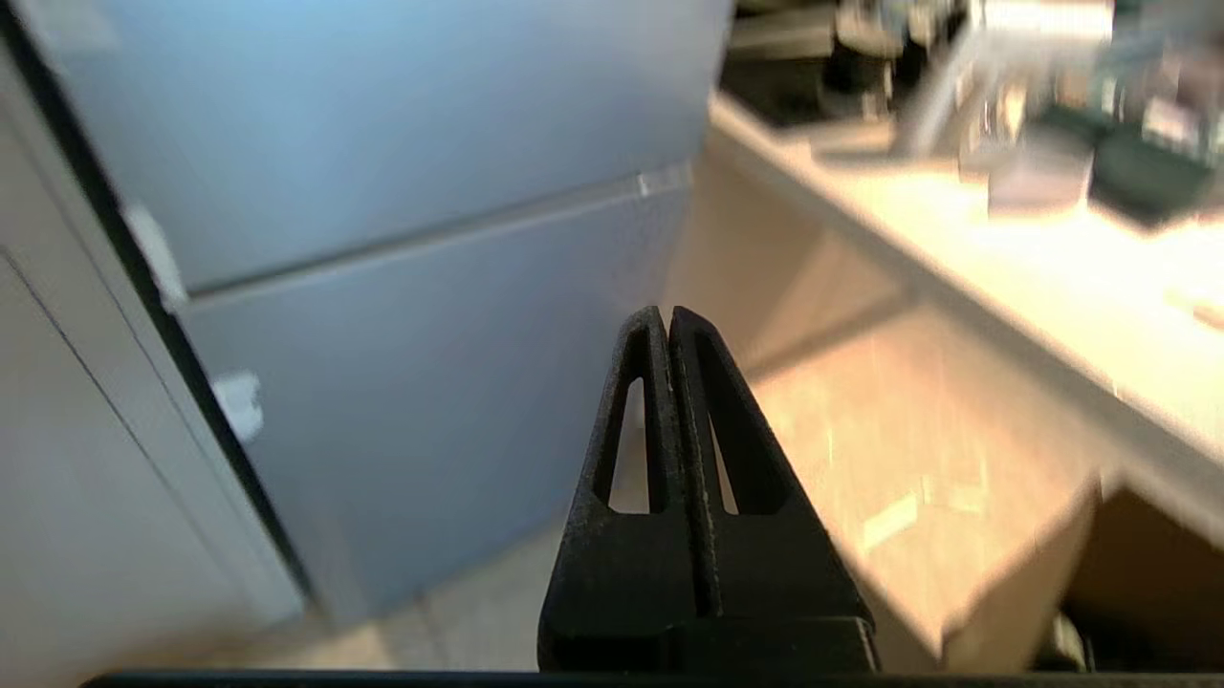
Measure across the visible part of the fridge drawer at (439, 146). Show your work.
Physical size ~ 59.0 cm
Opposite edges: (94, 146), (698, 146)
Apparent size = 698 - 94 = 604 px
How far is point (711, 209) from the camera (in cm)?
100.2
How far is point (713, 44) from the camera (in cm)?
67.8
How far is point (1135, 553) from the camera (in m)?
1.057
